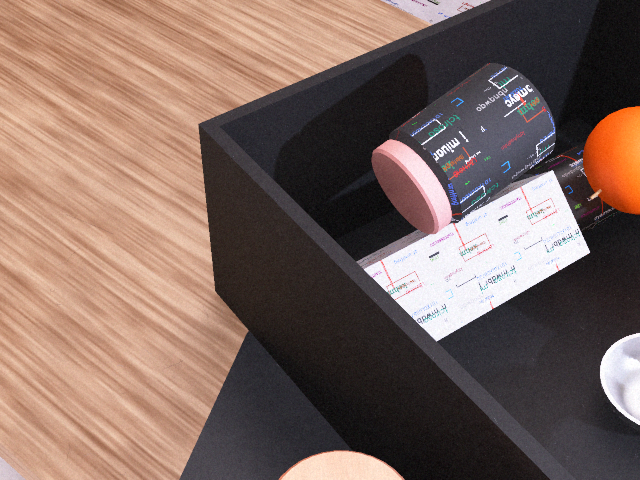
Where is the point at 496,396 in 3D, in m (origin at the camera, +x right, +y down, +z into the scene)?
(0.128, 0.113, 0.778)

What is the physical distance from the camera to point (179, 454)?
74.7cm

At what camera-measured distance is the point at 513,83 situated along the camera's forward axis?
73.4cm

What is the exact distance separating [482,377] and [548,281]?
114mm

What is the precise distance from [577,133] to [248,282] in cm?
37.7

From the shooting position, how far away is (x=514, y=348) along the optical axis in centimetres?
80.9

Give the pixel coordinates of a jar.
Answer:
(464,147)

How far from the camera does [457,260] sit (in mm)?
761

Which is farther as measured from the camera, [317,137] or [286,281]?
[317,137]

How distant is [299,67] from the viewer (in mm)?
1065

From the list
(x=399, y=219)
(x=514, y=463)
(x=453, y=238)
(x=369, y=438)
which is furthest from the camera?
(x=399, y=219)

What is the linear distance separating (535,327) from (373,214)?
168 millimetres

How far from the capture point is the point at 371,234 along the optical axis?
895 millimetres

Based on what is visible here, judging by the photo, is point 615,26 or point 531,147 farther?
point 615,26

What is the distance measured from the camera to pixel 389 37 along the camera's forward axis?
3.613 feet

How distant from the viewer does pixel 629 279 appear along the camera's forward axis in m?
0.86

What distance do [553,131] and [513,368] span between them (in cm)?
17.9

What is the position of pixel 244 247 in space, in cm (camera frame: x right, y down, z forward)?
(-5.3, 0.5, 75.9)
